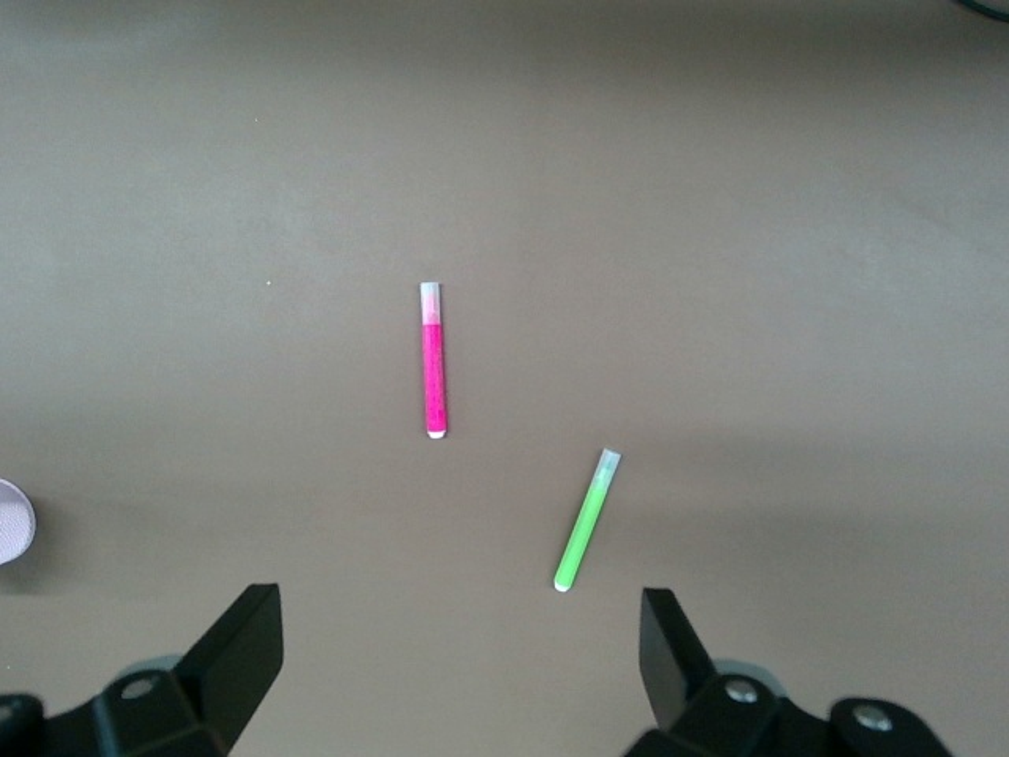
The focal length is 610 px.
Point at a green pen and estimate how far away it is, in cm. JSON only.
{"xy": [587, 522], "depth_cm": 52.6}
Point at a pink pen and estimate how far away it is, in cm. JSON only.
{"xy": [431, 360], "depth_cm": 51.8}
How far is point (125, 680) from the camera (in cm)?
10.7
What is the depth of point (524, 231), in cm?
51.1
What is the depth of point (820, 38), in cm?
48.7
